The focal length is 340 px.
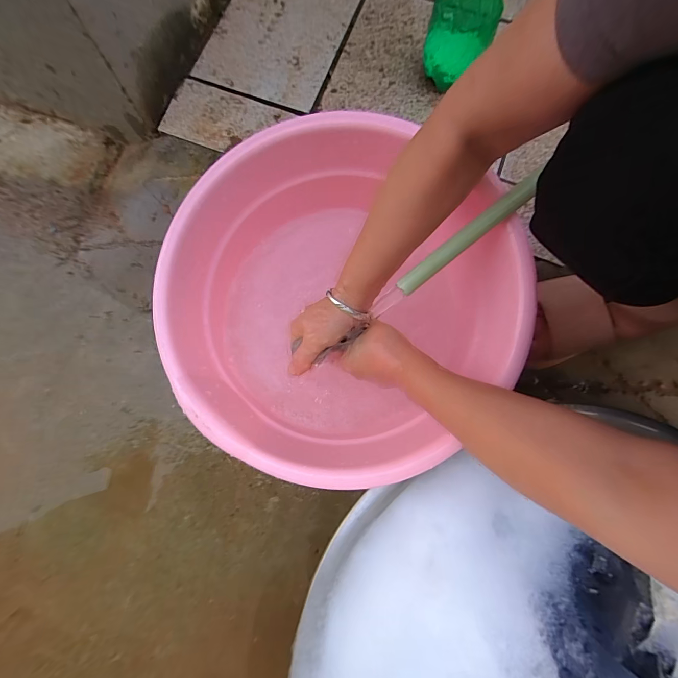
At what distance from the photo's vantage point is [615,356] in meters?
0.509

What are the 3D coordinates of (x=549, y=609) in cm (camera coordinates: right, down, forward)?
(22.0, 28.5, 36.2)

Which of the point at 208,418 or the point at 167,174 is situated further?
the point at 167,174

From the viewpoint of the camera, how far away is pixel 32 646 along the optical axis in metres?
0.458

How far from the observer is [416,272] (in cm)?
34.3

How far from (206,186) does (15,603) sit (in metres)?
0.637

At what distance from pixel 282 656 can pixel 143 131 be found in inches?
31.82

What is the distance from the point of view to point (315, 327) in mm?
354

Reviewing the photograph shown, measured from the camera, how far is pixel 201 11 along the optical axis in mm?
568

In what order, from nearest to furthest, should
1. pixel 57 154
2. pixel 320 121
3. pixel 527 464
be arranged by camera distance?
1. pixel 527 464
2. pixel 320 121
3. pixel 57 154

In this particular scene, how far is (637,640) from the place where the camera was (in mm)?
371

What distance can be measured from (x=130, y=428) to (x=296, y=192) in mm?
427

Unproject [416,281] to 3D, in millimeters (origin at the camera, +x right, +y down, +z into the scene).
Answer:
(76, -58, 344)

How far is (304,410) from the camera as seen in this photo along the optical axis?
44.5 cm

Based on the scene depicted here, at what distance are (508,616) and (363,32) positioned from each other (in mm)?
860

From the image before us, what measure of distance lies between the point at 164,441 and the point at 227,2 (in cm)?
75.8

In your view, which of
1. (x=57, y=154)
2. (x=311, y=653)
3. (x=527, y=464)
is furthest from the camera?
(x=57, y=154)

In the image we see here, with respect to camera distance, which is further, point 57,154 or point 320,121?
point 57,154

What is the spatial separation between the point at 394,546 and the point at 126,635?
42.2cm

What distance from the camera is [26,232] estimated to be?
0.572 m

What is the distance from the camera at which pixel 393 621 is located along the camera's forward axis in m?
0.329

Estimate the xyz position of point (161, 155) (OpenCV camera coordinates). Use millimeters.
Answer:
(-284, -292, 541)

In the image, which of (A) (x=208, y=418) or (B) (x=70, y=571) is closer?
(A) (x=208, y=418)
